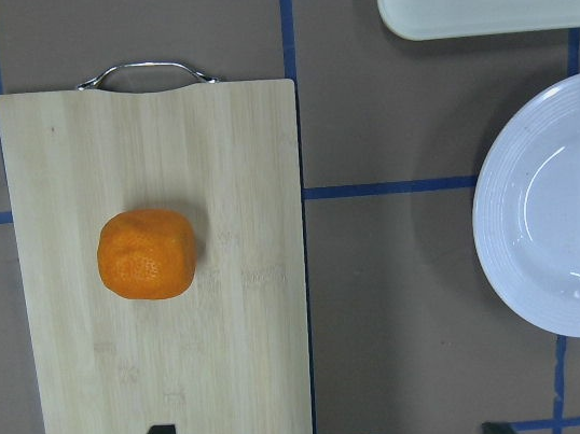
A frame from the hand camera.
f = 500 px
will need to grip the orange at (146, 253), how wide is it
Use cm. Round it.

About 7 cm.

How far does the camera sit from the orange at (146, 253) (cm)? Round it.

About 36 cm.

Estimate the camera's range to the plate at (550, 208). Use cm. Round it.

About 45 cm.

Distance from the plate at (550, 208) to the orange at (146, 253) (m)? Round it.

About 0.35 m.

